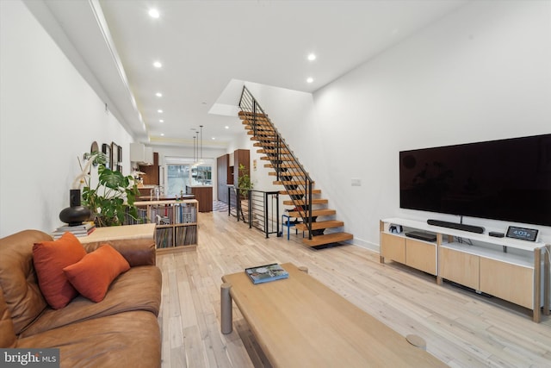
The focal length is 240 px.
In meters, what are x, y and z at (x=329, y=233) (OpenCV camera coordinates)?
(1.02, 0.94, 4.51)

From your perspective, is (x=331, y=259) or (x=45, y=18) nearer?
(x=45, y=18)

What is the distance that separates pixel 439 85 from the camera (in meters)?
3.03

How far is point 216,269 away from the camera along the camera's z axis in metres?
3.26

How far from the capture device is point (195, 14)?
9.13ft

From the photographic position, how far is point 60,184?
8.20ft

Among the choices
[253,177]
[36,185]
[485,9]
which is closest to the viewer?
[36,185]

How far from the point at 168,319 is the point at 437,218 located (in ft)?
10.7

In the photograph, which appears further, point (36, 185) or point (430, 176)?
point (430, 176)

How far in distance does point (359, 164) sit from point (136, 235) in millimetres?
3503

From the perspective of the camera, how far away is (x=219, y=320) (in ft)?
6.96

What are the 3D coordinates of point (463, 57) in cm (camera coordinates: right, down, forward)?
(220, -148, 278)

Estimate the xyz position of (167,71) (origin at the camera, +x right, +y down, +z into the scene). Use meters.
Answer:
(-1.91, -1.98, 4.22)

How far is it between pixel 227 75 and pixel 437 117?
3.46 metres

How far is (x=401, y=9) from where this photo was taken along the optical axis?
276 centimetres

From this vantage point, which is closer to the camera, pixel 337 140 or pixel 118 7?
pixel 118 7

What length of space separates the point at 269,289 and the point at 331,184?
11.1 feet

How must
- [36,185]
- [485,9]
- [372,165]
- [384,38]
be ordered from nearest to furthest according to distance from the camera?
[36,185]
[485,9]
[384,38]
[372,165]

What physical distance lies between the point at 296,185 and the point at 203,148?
844 centimetres

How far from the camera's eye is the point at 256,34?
3.17 metres

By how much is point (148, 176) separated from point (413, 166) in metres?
9.76

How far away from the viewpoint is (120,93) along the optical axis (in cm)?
427

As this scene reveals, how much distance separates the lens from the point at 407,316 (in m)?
2.12
